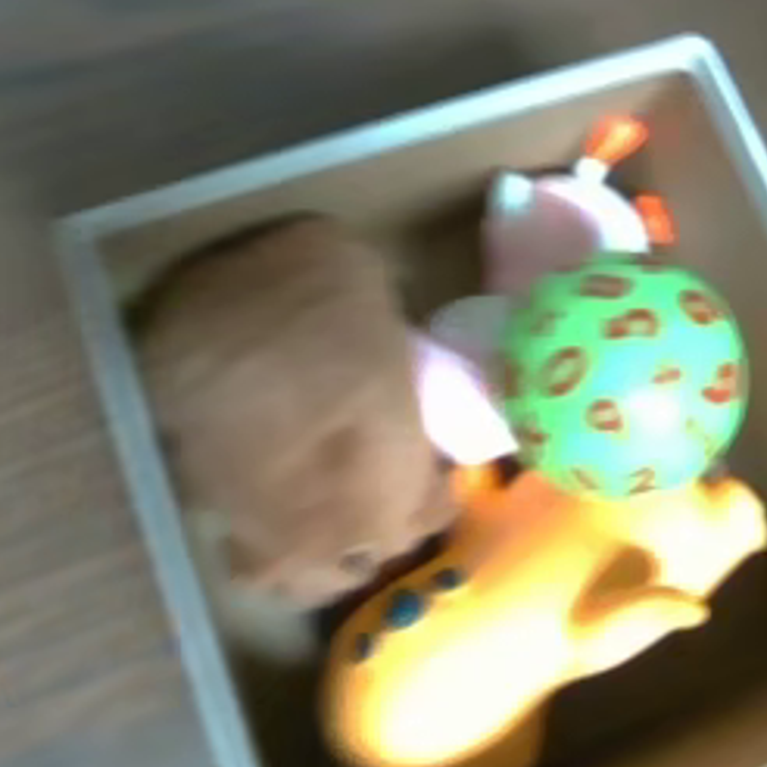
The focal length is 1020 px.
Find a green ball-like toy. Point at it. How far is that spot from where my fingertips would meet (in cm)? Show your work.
Where the fingertips would meet: at (376, 630), depth ≈ 9.5 cm
Green ball-like toy: at (625, 360), depth ≈ 26.3 cm
Forward = object depth − fingertip depth = 26.3 − 9.5 = 16.8 cm
Right of the fingertips ≈ 6.3 cm
Down from the fingertips ≈ -1.1 cm
Distance = √(forward² + right² + down²) = √(16.8² + 6.3² + (-1.1)²) = 18.0 cm
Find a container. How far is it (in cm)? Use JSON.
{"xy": [743, 706], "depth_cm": 30.4}
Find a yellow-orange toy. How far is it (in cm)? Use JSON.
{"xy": [572, 578], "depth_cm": 27.9}
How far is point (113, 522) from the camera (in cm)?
33.2
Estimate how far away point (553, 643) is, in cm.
27.2
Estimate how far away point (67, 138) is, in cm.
36.8
